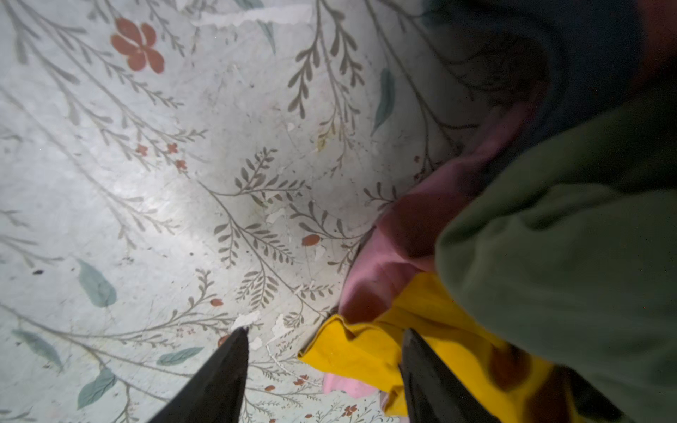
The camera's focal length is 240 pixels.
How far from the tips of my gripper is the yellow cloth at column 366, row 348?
My estimate: 5 cm.

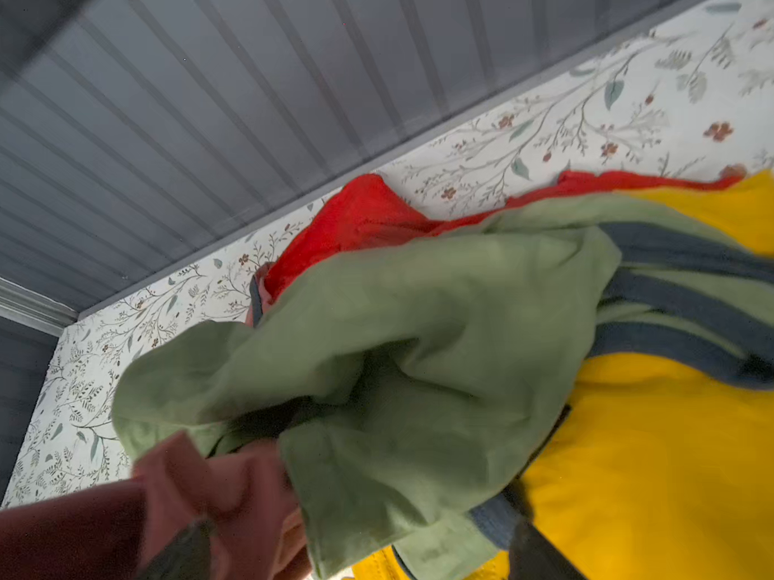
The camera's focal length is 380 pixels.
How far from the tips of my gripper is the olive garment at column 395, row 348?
My estimate: 10 cm.

